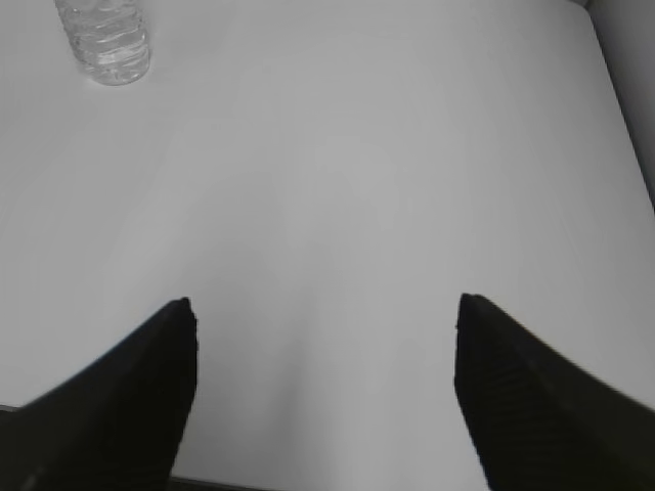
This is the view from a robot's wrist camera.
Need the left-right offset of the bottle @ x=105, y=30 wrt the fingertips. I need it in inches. 7.0 in to the left.
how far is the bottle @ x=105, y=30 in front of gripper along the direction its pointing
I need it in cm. 36.6 cm.
